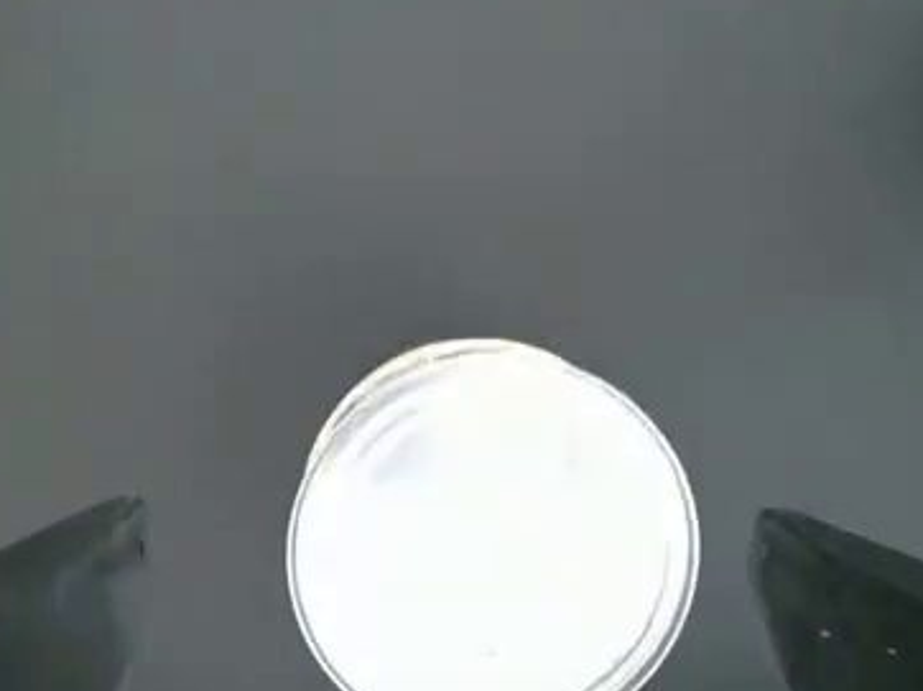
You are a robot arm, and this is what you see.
- Which way is the pale-topped round metal tin located at <493, 541> from the gripper, left or right?
A: left
B: right
- B
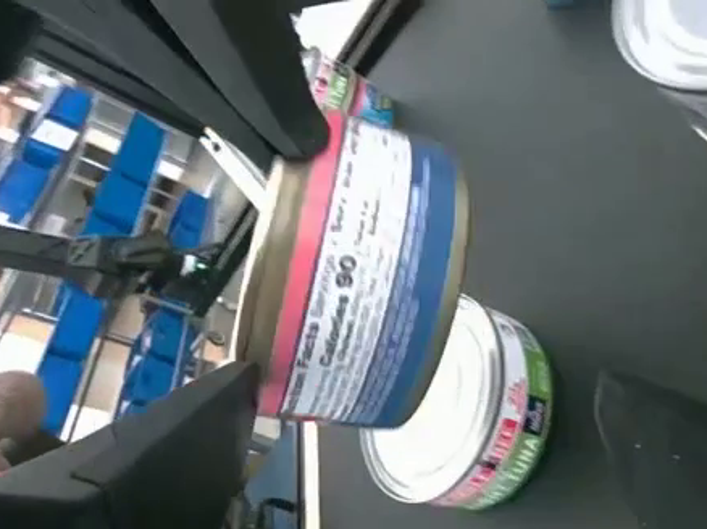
- Which way is the salmon tin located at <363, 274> from the gripper, left or right?
A: left
B: right
- A
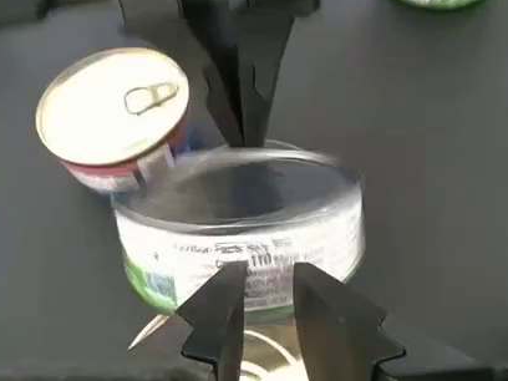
- Which way is the gold-topped tin located at <115, 112> from the gripper, left or right?
A: right
B: left
- B
